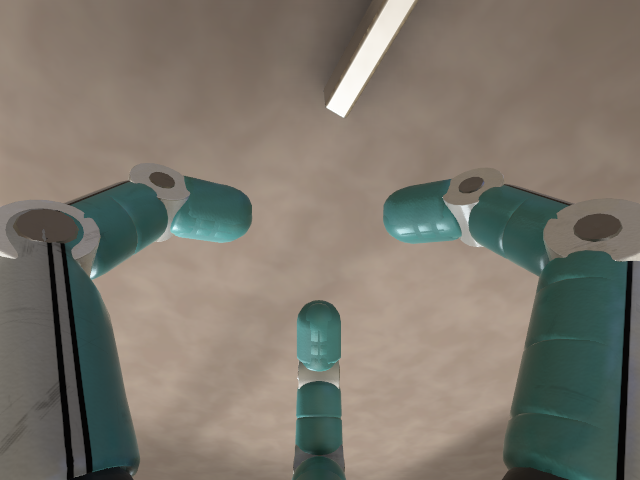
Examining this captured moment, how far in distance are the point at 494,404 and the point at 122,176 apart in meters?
0.59

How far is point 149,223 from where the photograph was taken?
0.09m

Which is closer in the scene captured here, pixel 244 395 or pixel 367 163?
pixel 367 163

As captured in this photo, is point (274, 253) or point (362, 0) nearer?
point (362, 0)

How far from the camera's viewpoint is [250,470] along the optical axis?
2.234 ft

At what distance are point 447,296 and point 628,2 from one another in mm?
289

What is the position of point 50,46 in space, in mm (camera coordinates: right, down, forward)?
(-193, -138, 252)

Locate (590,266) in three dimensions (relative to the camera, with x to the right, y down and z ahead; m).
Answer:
(0.047, 0.005, 0.061)

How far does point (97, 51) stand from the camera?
254mm

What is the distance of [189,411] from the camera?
54.9cm

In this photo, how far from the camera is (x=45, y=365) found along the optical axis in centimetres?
5.1

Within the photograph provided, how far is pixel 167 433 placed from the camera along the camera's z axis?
1.936ft

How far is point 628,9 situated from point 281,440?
2.244ft

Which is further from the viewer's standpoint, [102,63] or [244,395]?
[244,395]

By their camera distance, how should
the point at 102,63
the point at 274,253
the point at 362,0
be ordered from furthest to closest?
the point at 274,253 > the point at 102,63 > the point at 362,0

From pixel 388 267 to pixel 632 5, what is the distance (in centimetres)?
27.4

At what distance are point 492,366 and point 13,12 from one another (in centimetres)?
60.9

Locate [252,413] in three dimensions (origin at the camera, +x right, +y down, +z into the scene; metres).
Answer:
(-0.106, 0.273, 0.555)

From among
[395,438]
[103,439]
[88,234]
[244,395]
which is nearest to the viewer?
[103,439]

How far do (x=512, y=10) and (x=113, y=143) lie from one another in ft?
1.05

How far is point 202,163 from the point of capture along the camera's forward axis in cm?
30.6

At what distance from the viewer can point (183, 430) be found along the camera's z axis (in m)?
0.58

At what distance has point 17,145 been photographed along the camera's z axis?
0.29 m
